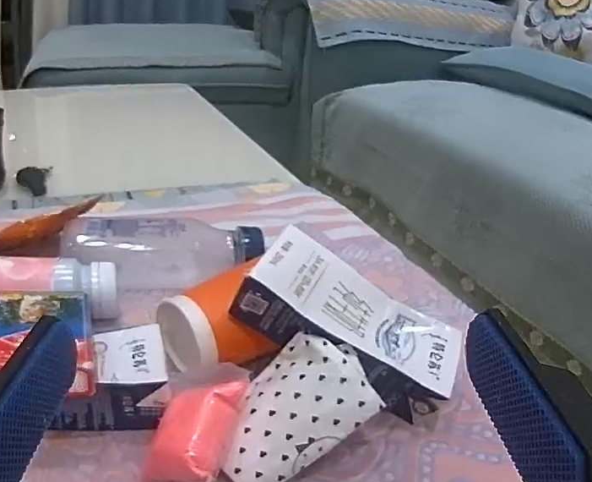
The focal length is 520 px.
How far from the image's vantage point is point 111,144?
72.1 cm

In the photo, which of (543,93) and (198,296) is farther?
(543,93)

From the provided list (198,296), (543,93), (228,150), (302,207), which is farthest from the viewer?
(543,93)

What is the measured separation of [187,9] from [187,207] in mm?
1937

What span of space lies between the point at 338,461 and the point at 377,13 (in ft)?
3.801

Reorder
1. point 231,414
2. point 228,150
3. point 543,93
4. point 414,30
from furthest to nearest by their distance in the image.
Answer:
point 414,30 → point 543,93 → point 228,150 → point 231,414

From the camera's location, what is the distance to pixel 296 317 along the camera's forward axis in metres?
0.274

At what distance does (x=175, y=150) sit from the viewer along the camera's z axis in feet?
2.334

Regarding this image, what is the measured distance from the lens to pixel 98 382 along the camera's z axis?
24.7 centimetres

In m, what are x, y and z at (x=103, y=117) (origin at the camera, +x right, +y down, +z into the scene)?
(-0.334, -0.210, 0.841)

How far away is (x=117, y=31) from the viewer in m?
1.666

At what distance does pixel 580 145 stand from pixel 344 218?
51.4 centimetres

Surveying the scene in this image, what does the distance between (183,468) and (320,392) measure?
0.077 meters

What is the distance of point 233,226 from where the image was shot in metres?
0.493

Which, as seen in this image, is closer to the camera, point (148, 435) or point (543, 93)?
point (148, 435)

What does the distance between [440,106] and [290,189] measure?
537mm

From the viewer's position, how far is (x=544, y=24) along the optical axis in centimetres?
119.6

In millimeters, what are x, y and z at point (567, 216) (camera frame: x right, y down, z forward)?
(364, -24, 632)

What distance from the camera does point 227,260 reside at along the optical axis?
0.404 metres

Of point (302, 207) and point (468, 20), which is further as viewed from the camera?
point (468, 20)

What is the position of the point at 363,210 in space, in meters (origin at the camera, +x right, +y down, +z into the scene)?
(0.146, -0.063, 1.116)

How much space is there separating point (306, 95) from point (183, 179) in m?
0.743

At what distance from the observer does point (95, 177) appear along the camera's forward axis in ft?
1.956
